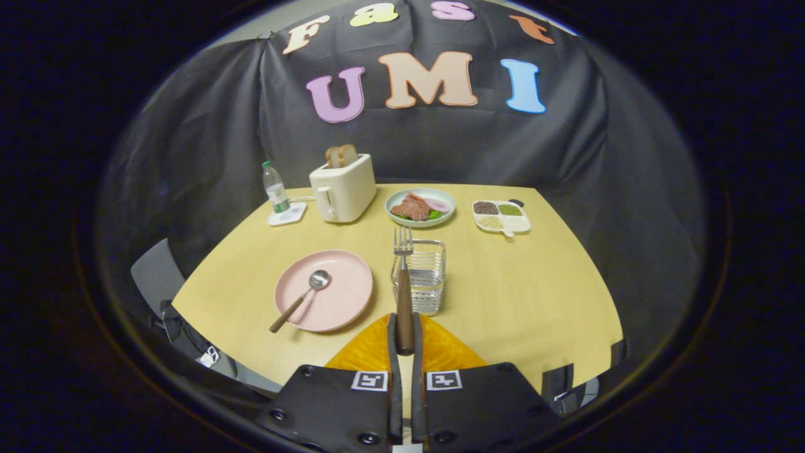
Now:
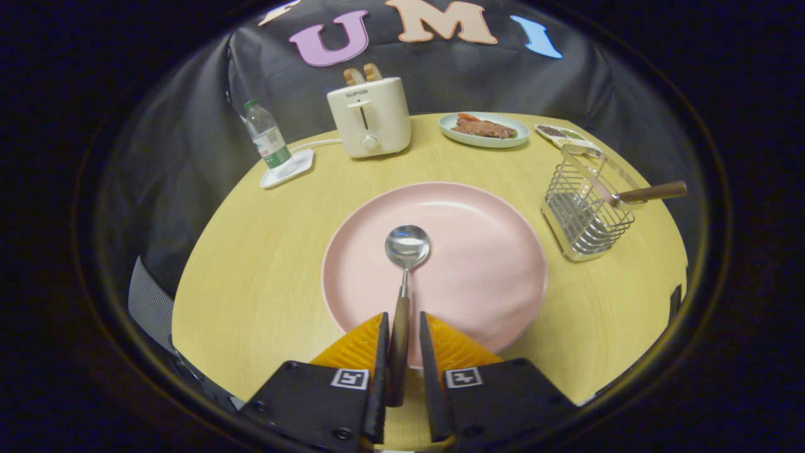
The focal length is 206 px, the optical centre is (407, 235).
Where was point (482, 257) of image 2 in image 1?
[346, 295]
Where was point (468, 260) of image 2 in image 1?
[339, 294]
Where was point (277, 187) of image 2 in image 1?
[277, 227]
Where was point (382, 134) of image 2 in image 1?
[338, 210]
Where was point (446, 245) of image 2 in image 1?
[337, 283]
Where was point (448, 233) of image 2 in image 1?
[340, 277]
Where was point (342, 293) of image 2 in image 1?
[282, 294]
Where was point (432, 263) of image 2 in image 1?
[327, 290]
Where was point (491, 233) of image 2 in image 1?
[358, 284]
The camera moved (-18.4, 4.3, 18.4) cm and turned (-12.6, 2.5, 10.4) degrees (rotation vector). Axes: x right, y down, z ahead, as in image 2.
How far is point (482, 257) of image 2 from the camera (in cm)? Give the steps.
Same point in image 1: (346, 295)
Lens distortion: too large to triangulate
Depth ≈ 19.0 cm
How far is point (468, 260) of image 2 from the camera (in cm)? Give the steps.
Same point in image 1: (339, 294)
Lens distortion: too large to triangulate
Depth ≈ 19.2 cm
